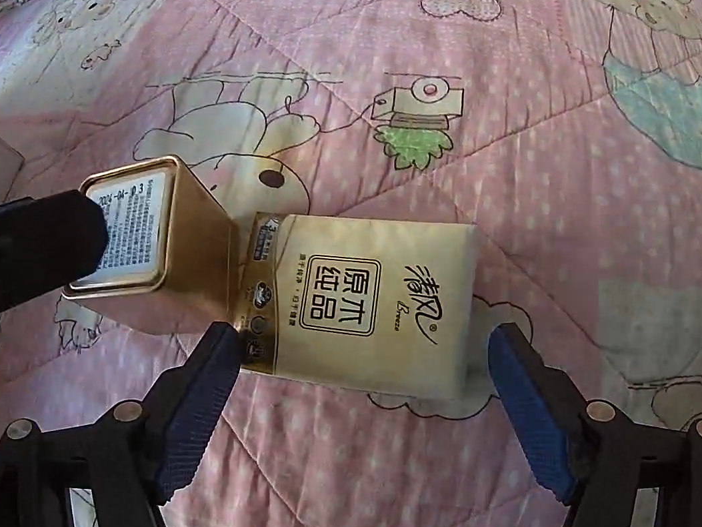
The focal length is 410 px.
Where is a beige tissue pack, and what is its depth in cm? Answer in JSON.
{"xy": [365, 304], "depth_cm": 11.8}
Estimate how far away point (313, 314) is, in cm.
11.9
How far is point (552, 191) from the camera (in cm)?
15.3
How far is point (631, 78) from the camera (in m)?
0.176
